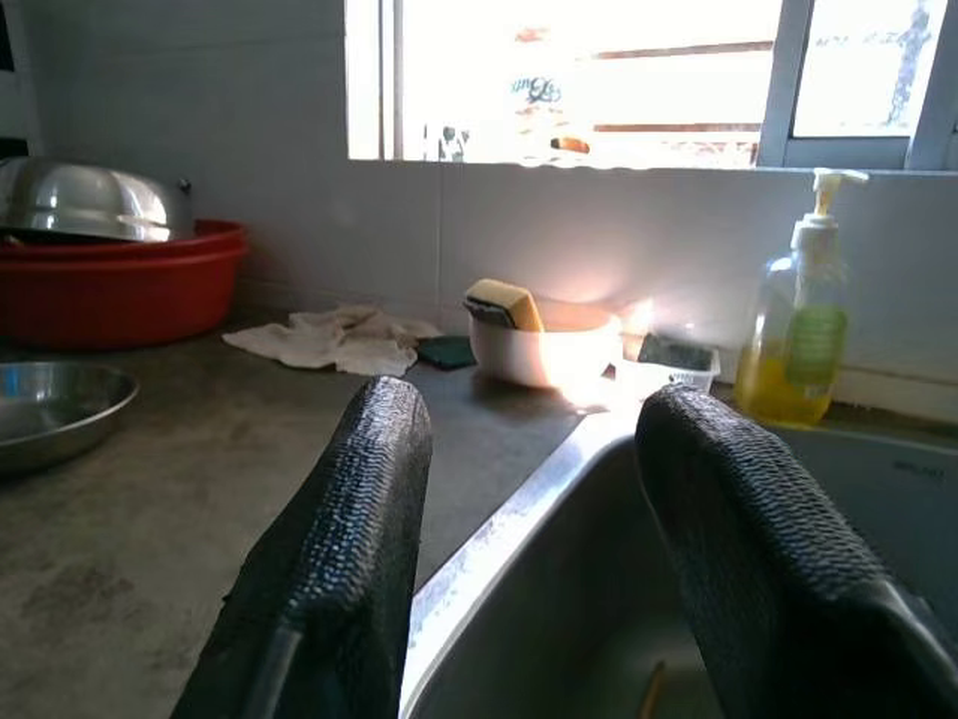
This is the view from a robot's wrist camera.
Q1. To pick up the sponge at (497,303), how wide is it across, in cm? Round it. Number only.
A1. 4

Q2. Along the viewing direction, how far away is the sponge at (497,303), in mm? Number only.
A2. 507

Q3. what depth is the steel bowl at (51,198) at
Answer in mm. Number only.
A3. 595

